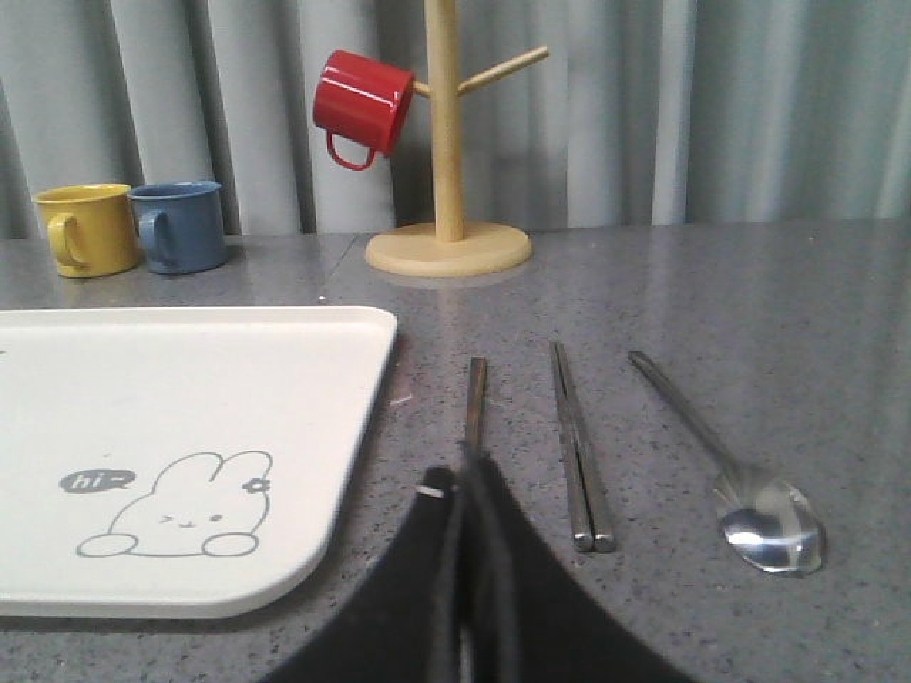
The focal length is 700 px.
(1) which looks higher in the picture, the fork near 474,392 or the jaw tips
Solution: the fork near 474,392
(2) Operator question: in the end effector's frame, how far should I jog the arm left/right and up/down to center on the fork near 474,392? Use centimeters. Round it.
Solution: right 1 cm, then down 9 cm
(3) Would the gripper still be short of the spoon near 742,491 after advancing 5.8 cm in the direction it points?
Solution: yes
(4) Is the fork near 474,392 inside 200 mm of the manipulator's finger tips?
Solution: no
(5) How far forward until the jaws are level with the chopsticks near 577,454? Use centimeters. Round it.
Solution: about 17 cm
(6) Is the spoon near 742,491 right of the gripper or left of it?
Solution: right
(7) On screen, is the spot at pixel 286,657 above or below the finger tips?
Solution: below
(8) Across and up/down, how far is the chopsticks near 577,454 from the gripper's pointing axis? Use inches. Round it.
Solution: right 2 in, then down 4 in
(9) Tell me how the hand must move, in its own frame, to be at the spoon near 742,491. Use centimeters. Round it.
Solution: right 11 cm, then down 9 cm, then forward 14 cm
